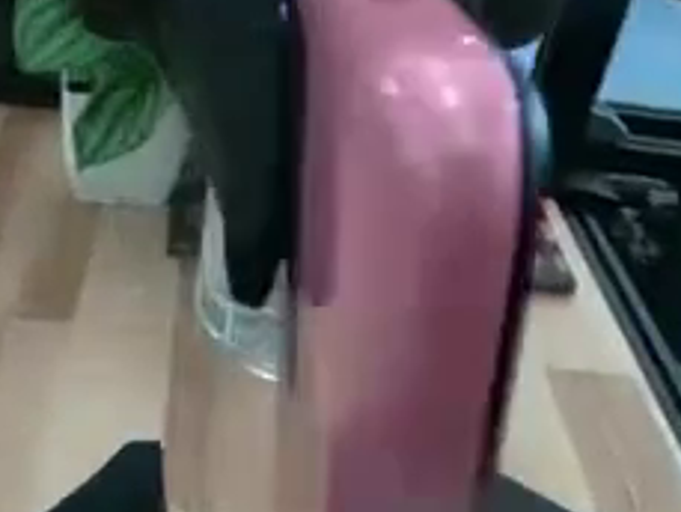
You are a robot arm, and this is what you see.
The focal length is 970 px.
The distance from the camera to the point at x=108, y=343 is 0.421 meters.
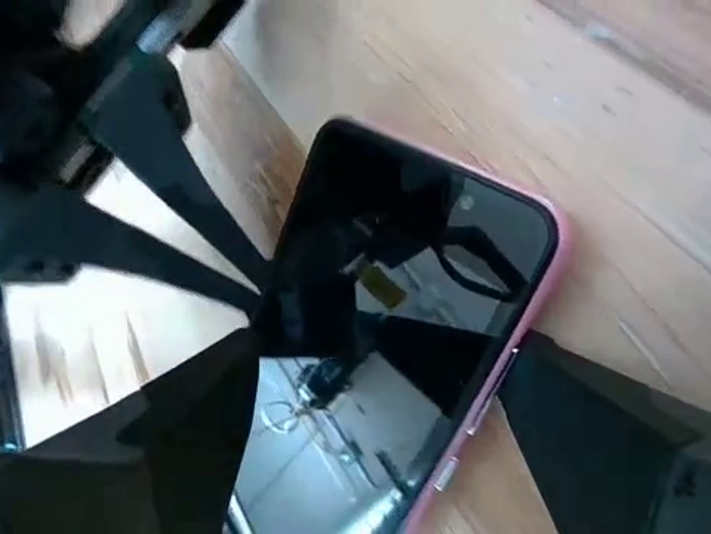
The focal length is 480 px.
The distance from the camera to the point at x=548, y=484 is 0.087 meters.
